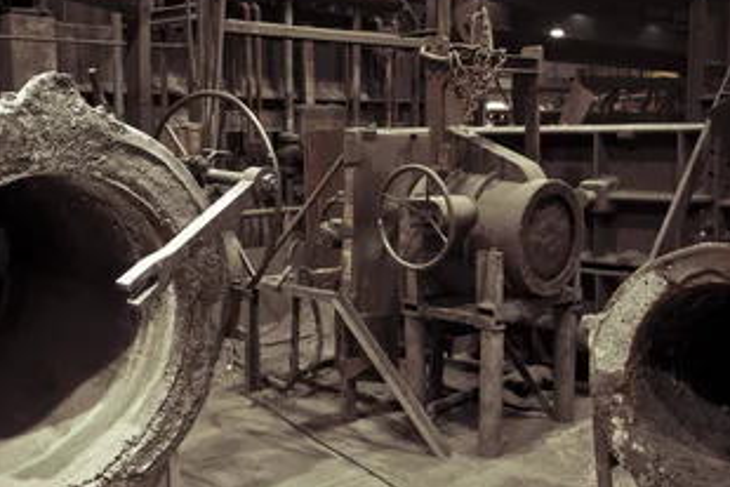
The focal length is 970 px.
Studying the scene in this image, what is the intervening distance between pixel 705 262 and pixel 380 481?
7.16ft

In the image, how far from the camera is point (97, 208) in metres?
3.40

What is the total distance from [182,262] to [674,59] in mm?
15587

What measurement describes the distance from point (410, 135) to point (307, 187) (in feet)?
2.45

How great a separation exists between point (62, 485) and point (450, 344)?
389 cm

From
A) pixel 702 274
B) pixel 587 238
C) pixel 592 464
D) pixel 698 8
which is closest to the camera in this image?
pixel 702 274

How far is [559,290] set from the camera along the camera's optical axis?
549 cm

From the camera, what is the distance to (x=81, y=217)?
3.73 m

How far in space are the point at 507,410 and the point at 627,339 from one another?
2784 mm

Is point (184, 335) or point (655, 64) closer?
point (184, 335)

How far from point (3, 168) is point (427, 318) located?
9.65ft

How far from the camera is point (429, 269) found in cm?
538

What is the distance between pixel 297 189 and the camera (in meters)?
8.48

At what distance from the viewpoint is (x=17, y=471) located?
3.33 meters

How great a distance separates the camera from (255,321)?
6025 mm

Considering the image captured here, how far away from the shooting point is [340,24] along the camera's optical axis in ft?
34.1

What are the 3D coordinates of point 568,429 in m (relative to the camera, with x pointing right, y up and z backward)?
(1.16, -1.07, -5.56)

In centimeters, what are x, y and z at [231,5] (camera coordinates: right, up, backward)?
(-129, 230, -935)

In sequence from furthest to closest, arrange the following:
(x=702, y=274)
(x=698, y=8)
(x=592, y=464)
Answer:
(x=698, y=8)
(x=592, y=464)
(x=702, y=274)

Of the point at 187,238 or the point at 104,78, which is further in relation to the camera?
the point at 104,78

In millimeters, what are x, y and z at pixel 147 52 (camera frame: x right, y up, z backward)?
(-936, 818, -4129)

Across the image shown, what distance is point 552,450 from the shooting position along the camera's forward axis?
520cm

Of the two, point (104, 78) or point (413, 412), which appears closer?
point (413, 412)
